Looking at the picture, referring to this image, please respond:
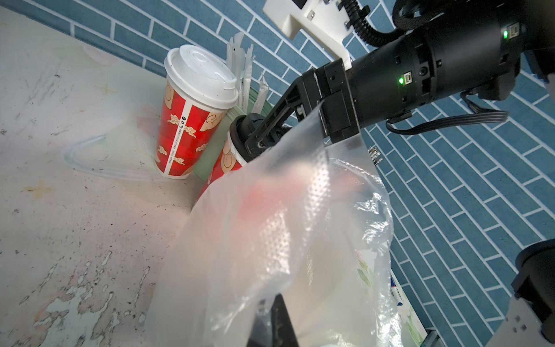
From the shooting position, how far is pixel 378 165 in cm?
78.7

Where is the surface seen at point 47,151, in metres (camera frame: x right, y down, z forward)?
(-0.290, -0.044, 0.253)

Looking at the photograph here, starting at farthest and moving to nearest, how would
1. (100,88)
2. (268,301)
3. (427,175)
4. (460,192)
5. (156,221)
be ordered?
(427,175), (460,192), (100,88), (156,221), (268,301)

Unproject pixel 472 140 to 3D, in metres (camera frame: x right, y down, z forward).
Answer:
(0.610, -0.130, 0.588)

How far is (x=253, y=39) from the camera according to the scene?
499mm

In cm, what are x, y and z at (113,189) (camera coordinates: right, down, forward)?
(-22.2, 0.4, 27.4)

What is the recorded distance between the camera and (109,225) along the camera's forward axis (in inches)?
9.81

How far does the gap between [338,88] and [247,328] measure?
13.2 cm

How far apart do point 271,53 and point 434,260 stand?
0.787 meters

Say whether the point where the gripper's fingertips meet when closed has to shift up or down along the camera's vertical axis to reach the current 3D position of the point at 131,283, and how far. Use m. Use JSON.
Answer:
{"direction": "down", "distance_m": 0.057}

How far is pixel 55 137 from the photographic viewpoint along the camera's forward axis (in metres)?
0.266

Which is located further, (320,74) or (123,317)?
(123,317)

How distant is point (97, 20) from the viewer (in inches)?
14.91

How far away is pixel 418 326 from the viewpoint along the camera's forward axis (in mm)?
577

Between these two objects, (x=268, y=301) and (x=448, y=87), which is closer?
(x=268, y=301)

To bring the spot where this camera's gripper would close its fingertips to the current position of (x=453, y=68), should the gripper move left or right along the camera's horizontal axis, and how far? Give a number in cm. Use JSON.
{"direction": "right", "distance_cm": 11.3}

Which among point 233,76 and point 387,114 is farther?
point 233,76

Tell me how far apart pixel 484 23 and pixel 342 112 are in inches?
3.41

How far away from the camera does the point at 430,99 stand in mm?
135

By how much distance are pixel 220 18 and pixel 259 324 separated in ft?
1.844

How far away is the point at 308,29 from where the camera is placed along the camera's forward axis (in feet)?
0.510

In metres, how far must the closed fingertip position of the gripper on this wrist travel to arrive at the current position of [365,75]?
0.147

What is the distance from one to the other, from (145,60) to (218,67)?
33.2 centimetres

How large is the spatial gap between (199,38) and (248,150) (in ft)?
1.325

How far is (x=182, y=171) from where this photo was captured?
329 mm

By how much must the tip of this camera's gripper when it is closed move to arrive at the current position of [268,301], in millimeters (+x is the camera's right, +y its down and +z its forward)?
(-1, -4, -12)

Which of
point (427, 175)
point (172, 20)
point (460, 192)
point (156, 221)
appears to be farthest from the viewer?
point (427, 175)
